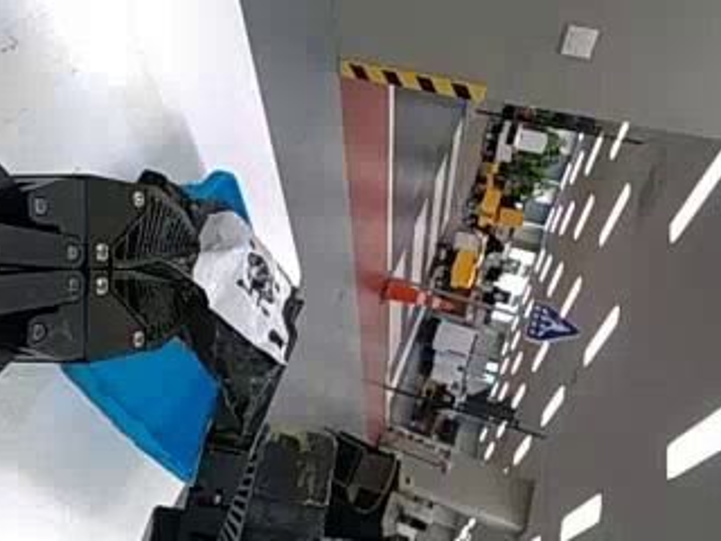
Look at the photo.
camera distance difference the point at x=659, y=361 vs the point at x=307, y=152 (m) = 1.88
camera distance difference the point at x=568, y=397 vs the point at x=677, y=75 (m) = 4.10
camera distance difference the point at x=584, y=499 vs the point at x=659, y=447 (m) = 0.87
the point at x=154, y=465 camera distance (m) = 0.60
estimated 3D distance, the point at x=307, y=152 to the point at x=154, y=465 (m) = 2.20
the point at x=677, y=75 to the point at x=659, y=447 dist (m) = 3.23
